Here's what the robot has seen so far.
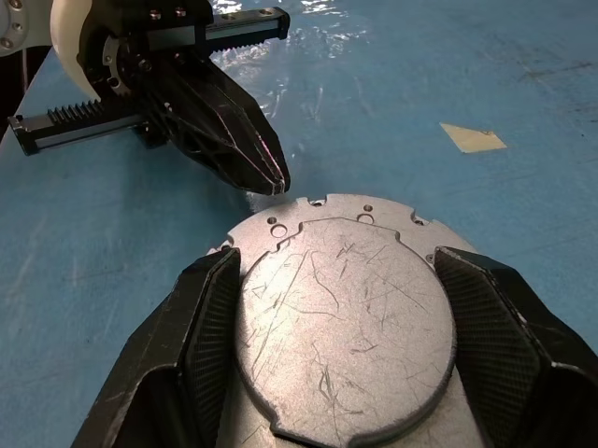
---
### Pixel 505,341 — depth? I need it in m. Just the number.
0.068

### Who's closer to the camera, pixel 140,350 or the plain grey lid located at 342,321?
pixel 140,350

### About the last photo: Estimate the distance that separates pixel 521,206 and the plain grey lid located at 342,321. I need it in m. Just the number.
0.134

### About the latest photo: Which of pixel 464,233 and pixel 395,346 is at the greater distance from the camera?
pixel 464,233

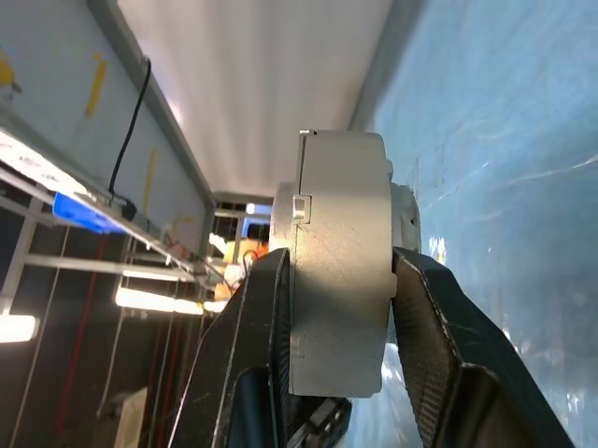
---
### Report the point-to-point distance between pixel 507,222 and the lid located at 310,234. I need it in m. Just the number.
0.156

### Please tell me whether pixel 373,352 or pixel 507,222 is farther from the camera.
pixel 507,222

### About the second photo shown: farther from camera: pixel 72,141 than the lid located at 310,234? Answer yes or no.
Yes.

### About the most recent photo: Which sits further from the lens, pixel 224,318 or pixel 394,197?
pixel 394,197

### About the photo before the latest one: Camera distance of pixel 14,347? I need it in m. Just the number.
0.148

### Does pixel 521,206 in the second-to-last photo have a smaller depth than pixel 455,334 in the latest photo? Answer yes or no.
No.

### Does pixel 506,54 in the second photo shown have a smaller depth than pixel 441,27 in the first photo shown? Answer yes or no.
Yes.

